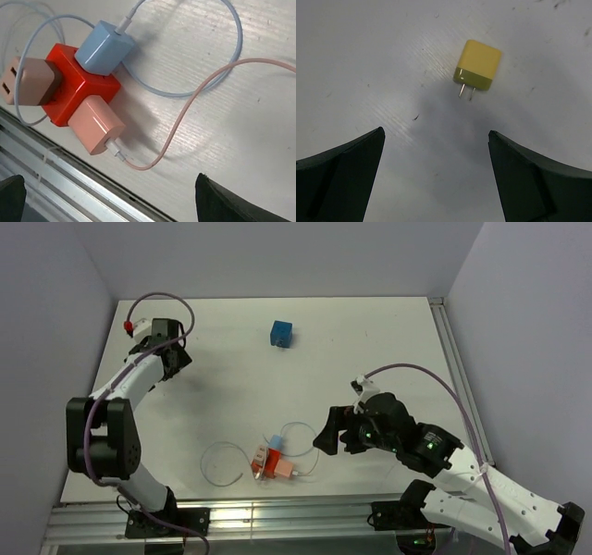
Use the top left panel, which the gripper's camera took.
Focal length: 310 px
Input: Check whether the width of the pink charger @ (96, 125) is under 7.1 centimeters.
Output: Yes.
